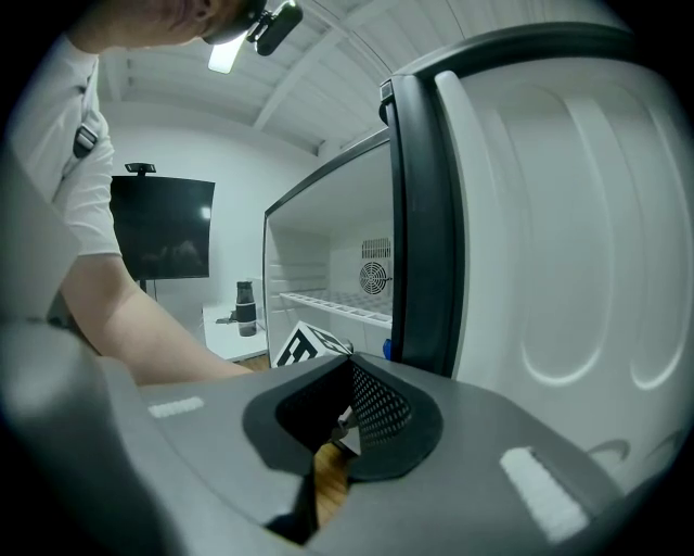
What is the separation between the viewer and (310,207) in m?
0.315

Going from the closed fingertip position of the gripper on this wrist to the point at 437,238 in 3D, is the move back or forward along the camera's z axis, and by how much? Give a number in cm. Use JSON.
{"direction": "back", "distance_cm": 3.8}

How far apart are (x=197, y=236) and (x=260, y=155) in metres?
1.268

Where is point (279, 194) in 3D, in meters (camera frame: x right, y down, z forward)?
(-0.832, -0.944, 1.747)

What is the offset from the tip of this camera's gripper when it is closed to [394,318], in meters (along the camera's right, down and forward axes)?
(0.035, -0.025, -0.008)

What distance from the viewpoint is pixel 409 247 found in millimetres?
81

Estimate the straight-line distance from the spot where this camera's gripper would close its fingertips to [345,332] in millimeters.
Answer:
404

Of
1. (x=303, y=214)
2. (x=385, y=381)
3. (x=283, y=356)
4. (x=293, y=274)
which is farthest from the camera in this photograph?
(x=293, y=274)

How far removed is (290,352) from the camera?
0.537 feet

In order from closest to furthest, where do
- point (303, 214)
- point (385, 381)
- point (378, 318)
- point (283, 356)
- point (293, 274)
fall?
1. point (385, 381)
2. point (283, 356)
3. point (378, 318)
4. point (303, 214)
5. point (293, 274)

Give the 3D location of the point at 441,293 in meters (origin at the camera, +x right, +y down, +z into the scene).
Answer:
(0.052, 0.011, 0.085)

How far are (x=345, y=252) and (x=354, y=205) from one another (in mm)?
194

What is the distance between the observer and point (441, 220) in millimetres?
66

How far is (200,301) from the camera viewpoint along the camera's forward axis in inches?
46.26

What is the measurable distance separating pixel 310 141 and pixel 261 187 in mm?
1131

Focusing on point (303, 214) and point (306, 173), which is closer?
point (303, 214)

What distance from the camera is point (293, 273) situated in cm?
44.1

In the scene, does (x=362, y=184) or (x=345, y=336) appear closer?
(x=362, y=184)

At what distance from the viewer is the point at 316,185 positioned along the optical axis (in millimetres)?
234

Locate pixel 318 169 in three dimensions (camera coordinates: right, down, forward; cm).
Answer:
(-4.8, -16.1, 22.5)

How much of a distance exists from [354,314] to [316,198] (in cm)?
20.7

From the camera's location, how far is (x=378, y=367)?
0.282ft

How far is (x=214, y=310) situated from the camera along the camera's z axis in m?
1.027

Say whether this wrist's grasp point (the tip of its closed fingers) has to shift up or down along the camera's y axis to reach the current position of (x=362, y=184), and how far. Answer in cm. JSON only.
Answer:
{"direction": "up", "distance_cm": 18.4}

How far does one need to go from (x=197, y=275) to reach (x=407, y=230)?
4.627ft

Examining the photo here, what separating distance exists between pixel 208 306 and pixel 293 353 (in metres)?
1.437

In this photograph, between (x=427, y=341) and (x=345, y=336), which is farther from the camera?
(x=345, y=336)
